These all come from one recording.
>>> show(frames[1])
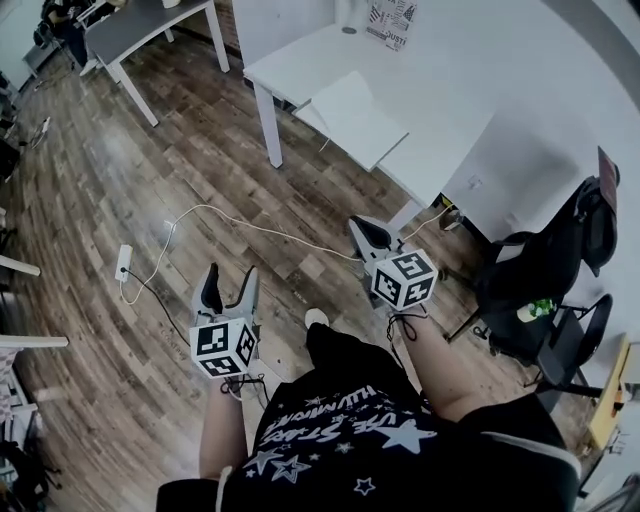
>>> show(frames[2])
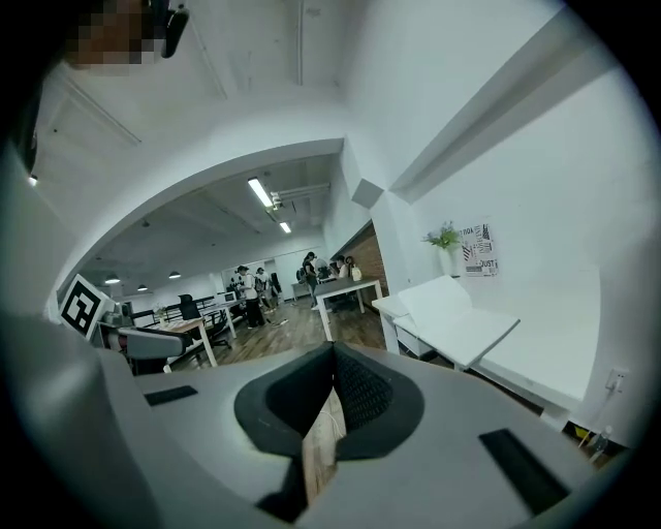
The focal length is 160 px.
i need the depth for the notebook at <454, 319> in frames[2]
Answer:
The camera is 13.8 inches from the notebook at <454, 319> in frames[2].
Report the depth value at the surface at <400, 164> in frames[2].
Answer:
The depth is 35.6 inches.
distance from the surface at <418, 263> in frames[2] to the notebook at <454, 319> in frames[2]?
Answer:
I'd say 33.7 inches.
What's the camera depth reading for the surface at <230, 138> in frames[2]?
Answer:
Its depth is about 44.0 inches.
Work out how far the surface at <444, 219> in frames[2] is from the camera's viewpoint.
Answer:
The depth is 33.5 inches.
